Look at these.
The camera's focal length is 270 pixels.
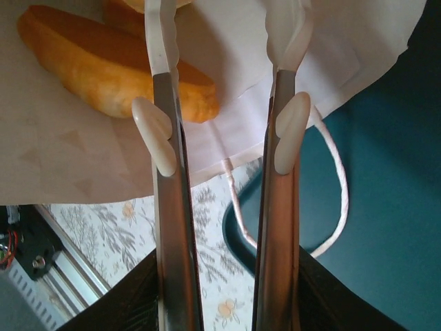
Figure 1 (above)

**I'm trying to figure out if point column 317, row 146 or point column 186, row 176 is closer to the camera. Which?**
Point column 186, row 176.

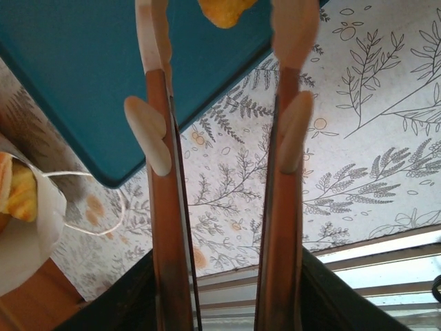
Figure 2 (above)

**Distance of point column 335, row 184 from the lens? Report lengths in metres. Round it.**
0.19 metres.

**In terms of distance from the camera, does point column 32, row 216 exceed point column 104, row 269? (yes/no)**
No.

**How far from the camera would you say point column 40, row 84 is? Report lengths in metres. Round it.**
0.33 metres.

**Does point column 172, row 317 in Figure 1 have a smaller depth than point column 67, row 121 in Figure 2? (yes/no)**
Yes.

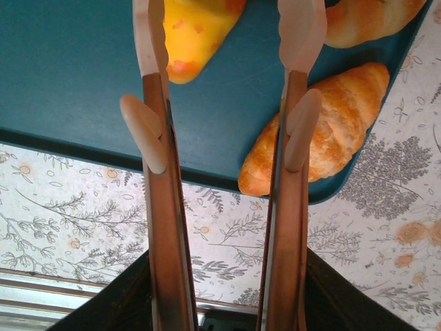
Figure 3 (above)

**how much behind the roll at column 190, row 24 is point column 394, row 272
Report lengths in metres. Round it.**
0.15 metres.

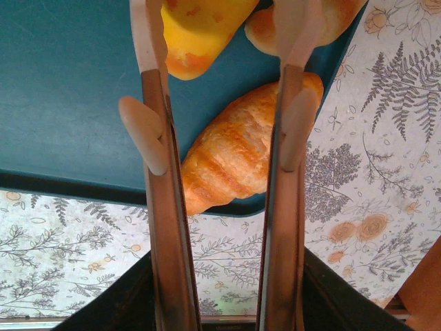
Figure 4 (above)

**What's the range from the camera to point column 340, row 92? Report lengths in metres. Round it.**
0.22 metres.

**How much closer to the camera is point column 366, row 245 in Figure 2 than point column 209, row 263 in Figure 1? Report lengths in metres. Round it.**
0.05 metres.

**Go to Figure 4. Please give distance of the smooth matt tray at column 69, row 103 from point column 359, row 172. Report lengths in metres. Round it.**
0.26 metres.

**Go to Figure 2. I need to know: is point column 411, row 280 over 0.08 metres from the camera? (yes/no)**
Yes.

